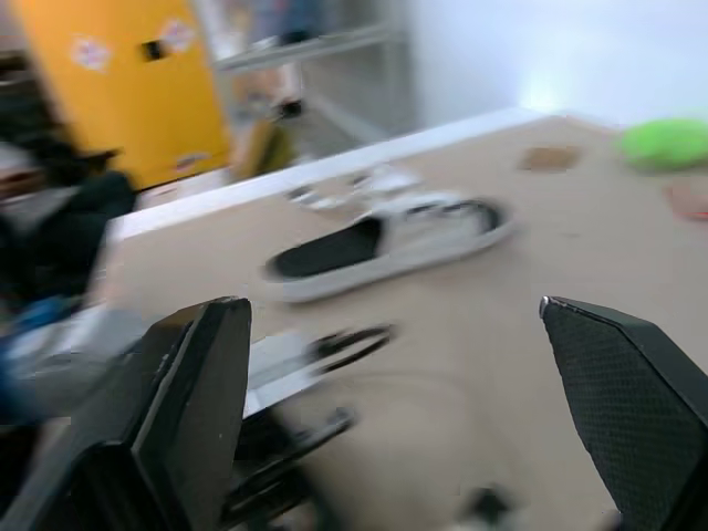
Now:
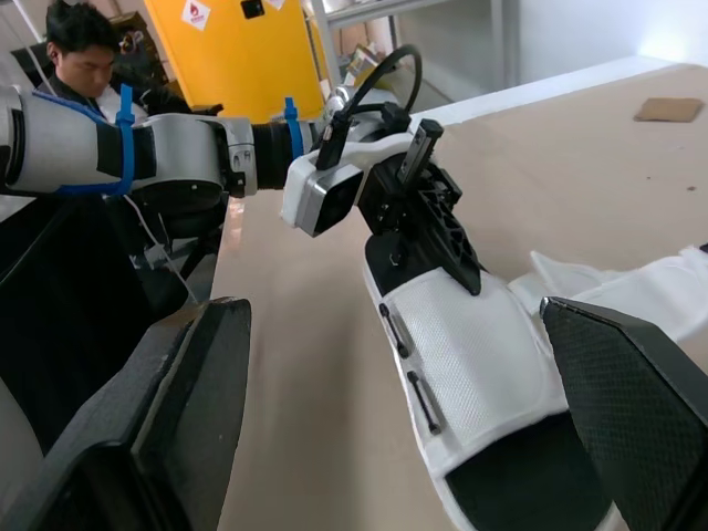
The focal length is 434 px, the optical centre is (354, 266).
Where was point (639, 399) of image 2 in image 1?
on the gripper
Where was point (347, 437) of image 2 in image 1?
out of view
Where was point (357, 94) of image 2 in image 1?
moved
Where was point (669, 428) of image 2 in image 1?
on the gripper
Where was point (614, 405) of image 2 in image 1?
on the gripper
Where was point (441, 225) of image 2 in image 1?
moved
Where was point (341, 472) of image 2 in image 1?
out of view
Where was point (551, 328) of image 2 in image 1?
on the gripper
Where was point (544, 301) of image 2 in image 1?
on the gripper
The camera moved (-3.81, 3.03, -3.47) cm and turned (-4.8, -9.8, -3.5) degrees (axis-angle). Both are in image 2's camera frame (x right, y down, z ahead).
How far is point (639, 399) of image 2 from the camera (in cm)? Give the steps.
Same point in image 1: it moves with the camera, so can't triangulate
Estimated depth ≈ 6.8 cm
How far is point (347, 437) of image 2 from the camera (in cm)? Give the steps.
Same point in image 1: out of view, so can't triangulate
Estimated depth ≈ 27.8 cm
